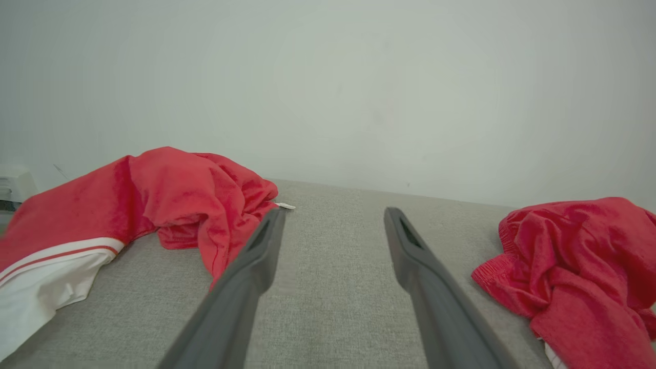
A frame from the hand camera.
(1) the point at (427, 228) vs the point at (523, 330), which is further away
Solution: It would be the point at (427, 228).
(2) Which one is more in the foreground, the point at (320, 93) or the point at (248, 214)?
Solution: The closer one is the point at (248, 214).
(3) depth of the point at (554, 185) relative to the point at (216, 93), how much more
[meters] Round it.
Solution: Something like 0.15 m.
(4) How far away from the viewer does the point at (395, 326) sit? [meters] Round it.
Solution: About 0.20 m.
(5) From the point at (248, 214), how far is the point at (554, 185)? [meters] Round it.
Solution: Straight line: 0.90 m.
